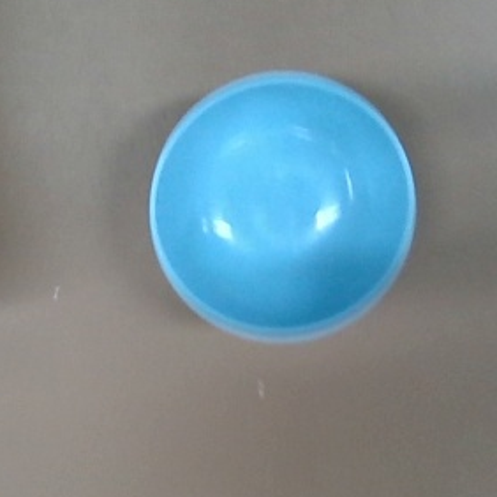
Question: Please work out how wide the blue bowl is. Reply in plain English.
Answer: My estimate is 136 millimeters.

